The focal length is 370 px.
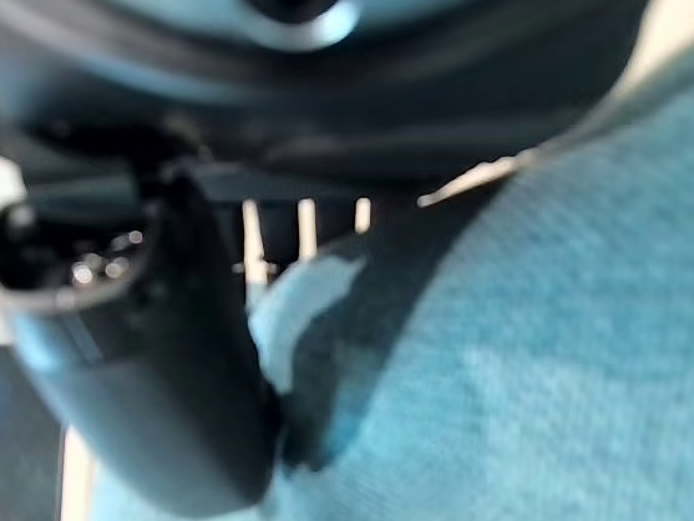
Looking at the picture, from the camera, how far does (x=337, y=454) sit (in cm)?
8.9

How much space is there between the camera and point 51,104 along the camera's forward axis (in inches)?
1.92

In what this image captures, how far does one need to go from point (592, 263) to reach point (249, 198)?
7.3 centimetres

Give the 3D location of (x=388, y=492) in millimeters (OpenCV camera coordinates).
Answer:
(9, 52, 82)

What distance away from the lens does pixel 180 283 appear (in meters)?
0.061

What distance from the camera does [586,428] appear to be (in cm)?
7.3

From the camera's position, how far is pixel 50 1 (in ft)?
0.134

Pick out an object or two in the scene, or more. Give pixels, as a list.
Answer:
- blue cushion (531, 377)

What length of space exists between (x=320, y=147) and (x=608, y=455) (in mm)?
76

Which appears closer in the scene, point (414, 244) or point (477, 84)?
point (477, 84)

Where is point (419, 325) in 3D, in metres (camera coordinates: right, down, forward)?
(0.017, 0.016, 0.090)

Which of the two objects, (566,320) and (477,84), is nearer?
(477,84)

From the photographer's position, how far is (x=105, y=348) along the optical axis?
57 mm

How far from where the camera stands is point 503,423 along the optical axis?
0.078 metres

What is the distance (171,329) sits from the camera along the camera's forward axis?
0.062 m

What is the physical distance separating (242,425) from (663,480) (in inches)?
3.18
